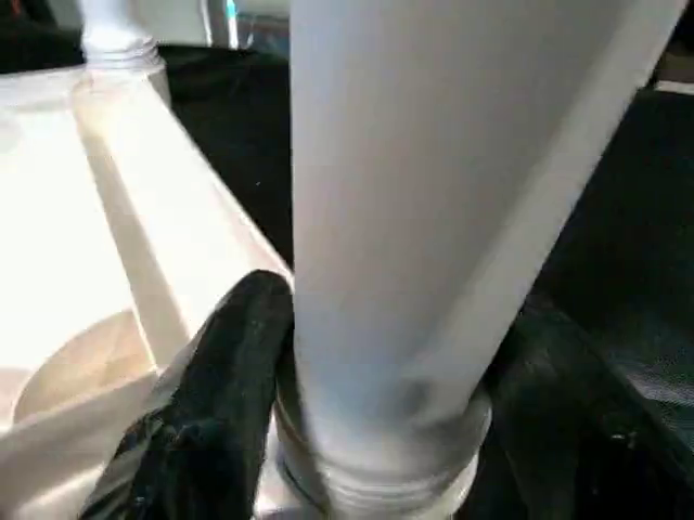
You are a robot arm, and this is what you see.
Operator: What distance separates the point at 335,374 from the camera? Report lengths in meters. A rough figure will do.
Robot: 0.07 meters.
Operator: Compare the depth of the point at 427,490 and the point at 36,323. Which is farther?
Robot: The point at 36,323.
Operator: Depth order question: does the point at 118,121 come after the point at 249,367 going away from the camera? (Y/N)
Robot: Y.
Operator: How long would a straight line from the point at 244,295 to the point at 36,323 be? Report lengths in meters. A rough figure will do.
Robot: 0.18 meters.
Operator: How far would I have to move to get from the point at 249,367 to the point at 118,121 in a straight line? Report lengths in meters. A rough figure will do.
Robot: 0.30 meters.
Operator: Tell me the distance from the camera to the point at 260,382. Report lengths in meters. A rough figure will do.
Robot: 0.07 meters.
